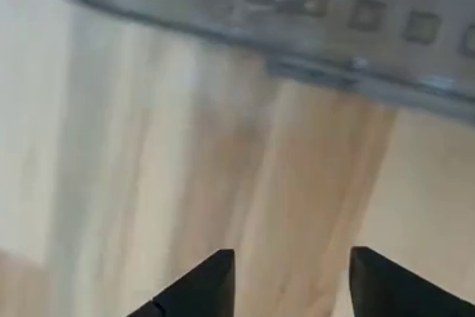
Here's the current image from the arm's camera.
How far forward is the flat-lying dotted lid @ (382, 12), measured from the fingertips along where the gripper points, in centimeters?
It's 6 cm.

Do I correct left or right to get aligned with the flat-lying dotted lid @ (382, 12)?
From what I can see, right.

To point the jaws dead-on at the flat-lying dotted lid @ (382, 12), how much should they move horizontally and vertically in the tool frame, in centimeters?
It's 3 cm to the right and 7 cm up in the gripper's frame.

